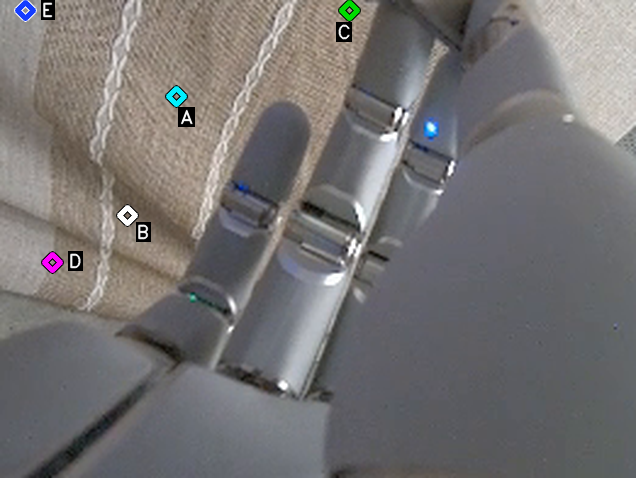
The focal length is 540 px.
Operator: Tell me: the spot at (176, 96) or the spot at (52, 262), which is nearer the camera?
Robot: The spot at (176, 96)
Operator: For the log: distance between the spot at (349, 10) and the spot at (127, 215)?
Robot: 0.317 metres
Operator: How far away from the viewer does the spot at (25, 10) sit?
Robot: 0.481 metres
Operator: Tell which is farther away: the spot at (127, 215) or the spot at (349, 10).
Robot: The spot at (127, 215)
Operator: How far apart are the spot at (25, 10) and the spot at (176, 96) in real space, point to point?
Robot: 0.121 metres
